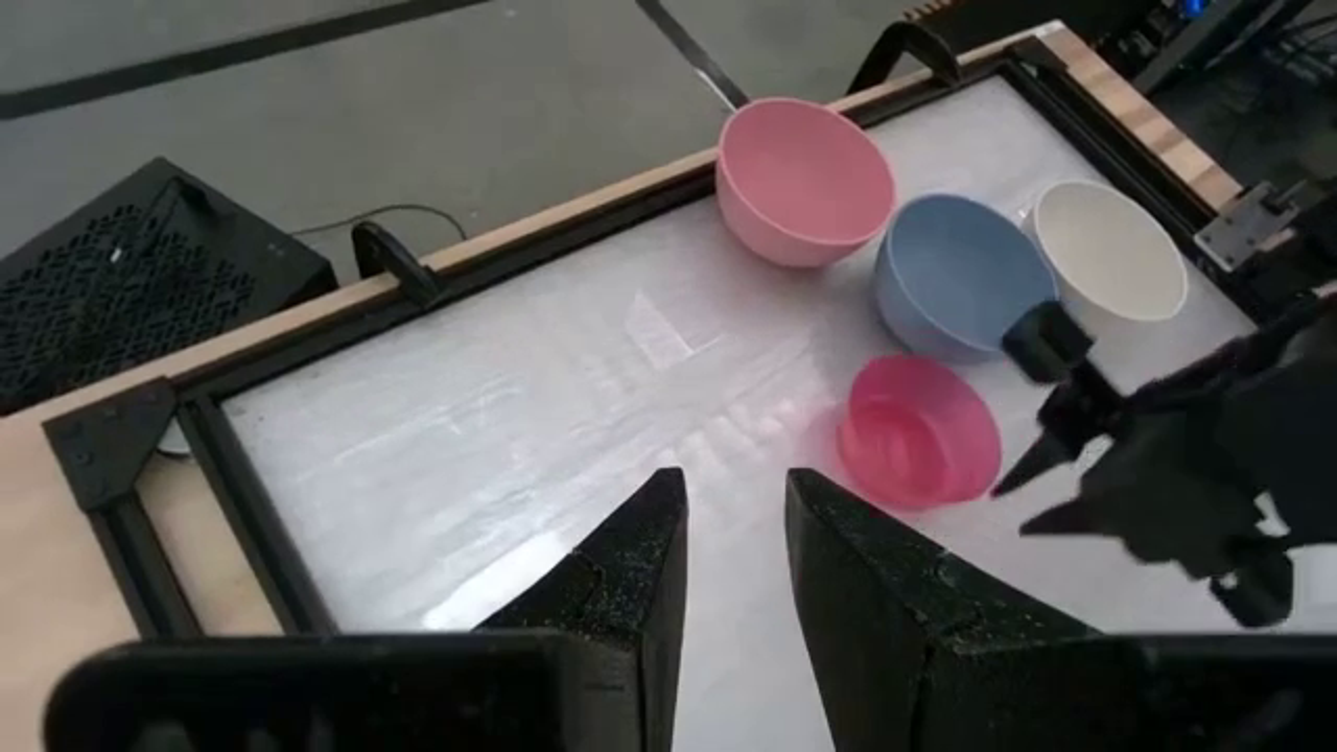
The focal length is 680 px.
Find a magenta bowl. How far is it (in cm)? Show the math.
Pixel: (922, 427)
Endpoints: (836, 431), (997, 431)
Span in the image = 997 - 836 = 161 px
Actual span ≈ 12.9 cm
Distance = focal length · actual span / span in the image = 680 · 12.9 / 161 = 54.5 cm
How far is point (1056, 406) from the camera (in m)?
0.353
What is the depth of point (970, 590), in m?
0.067
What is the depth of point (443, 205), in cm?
161.2
